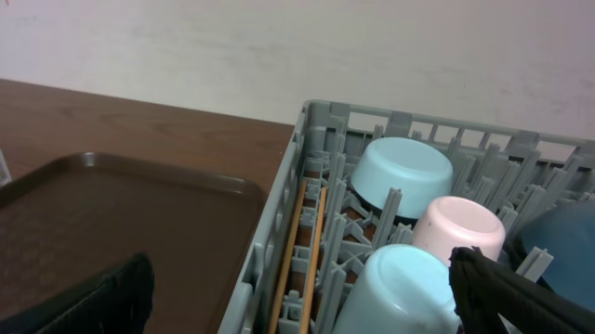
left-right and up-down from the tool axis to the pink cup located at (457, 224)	Right 0.121 m and down 0.062 m.
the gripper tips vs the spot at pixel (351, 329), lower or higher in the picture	Higher.
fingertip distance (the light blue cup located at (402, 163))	0.260 m.
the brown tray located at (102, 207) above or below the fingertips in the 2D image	Above.
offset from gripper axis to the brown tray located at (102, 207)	Left 0.227 m and down 0.119 m.
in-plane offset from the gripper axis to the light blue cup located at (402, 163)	Right 0.114 m and down 0.062 m.
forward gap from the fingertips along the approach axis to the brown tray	0.226 m.
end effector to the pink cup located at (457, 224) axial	0.115 m.
